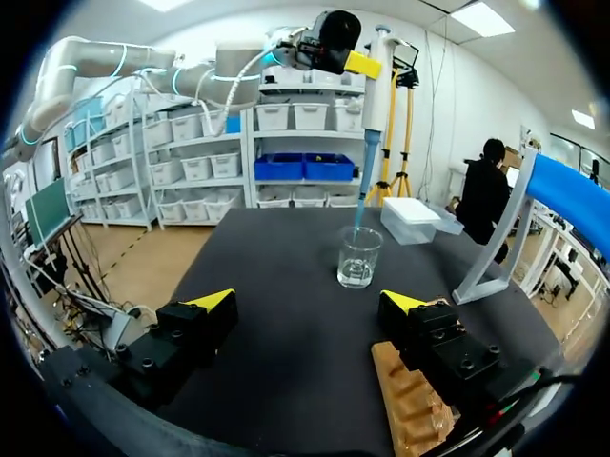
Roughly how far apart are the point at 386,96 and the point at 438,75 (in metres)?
2.704

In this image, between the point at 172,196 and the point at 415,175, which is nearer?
the point at 172,196

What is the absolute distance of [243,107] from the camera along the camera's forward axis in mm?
359

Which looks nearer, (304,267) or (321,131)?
(304,267)

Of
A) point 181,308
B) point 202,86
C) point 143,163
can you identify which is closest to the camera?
point 181,308

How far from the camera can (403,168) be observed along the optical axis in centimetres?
176.6

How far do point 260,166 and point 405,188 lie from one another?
1462 mm

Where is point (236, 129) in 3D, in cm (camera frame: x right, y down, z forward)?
(-62.8, -81.8, 153.9)

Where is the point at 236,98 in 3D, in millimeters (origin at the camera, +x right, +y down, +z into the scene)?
(-145, -251, 331)

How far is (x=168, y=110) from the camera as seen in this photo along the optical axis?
5.281 feet

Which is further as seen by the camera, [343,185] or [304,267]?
[343,185]

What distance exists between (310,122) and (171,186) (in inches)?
58.62

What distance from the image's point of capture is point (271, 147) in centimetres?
207.2

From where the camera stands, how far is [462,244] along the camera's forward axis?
40.4cm

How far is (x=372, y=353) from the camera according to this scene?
0.199 metres

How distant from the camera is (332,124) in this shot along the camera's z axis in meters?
1.635

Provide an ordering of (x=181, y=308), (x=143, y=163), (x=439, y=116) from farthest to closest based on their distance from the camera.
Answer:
(x=439, y=116), (x=143, y=163), (x=181, y=308)

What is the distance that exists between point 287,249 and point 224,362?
253mm

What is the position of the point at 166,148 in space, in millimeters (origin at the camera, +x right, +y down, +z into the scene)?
(-1391, -730, 1500)

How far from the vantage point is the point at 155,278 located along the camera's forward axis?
124.3 centimetres

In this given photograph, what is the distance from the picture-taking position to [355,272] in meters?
0.285

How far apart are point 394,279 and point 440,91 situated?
8.828 feet

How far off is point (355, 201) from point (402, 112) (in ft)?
3.903
